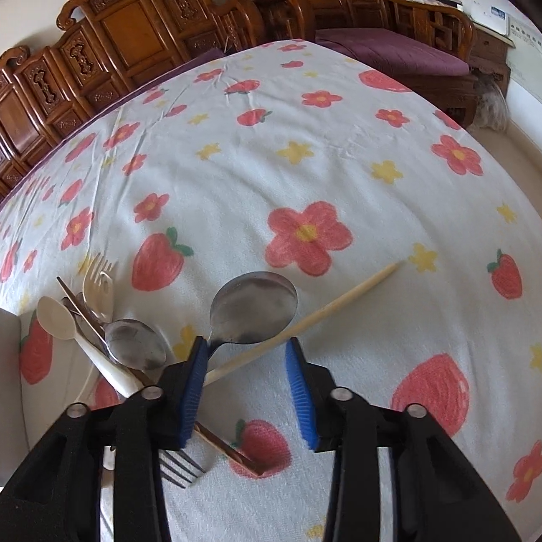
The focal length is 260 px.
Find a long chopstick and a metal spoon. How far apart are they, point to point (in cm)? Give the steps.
Long chopstick: at (246, 357), depth ~ 13.1 cm
Metal spoon: at (253, 306), depth ~ 13.8 cm
Difference in the image plane ~ 2.7 cm
Depth difference = 13.8 - 13.1 = 0.7 cm
Total distance = sqrt(difference in the image plane**2 + depth difference**2) = sqrt(2.7**2 + 0.7**2) = 2.8 cm
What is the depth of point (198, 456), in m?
0.119
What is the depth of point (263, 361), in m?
0.133
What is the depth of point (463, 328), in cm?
10.6
